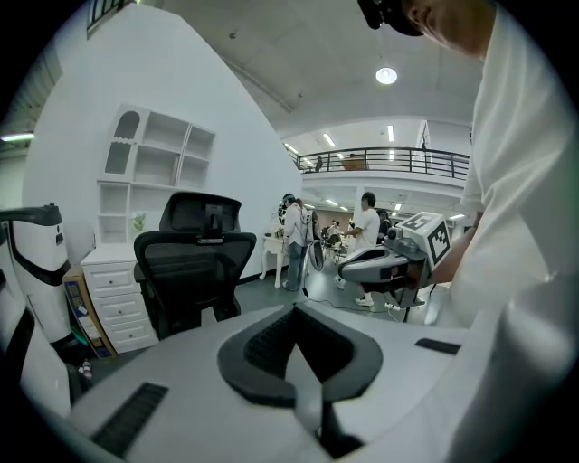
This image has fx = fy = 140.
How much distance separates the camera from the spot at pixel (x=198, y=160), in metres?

Approx. 1.111 metres

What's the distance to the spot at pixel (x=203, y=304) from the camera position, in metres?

Approx. 0.522 metres

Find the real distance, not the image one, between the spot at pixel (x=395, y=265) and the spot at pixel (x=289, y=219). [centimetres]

Approx. 169.9 centimetres

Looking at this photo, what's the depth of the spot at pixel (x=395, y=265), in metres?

Approx. 0.164 metres

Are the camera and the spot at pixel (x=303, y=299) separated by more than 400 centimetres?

No

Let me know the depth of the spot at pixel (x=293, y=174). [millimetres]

Approx. 2671 millimetres

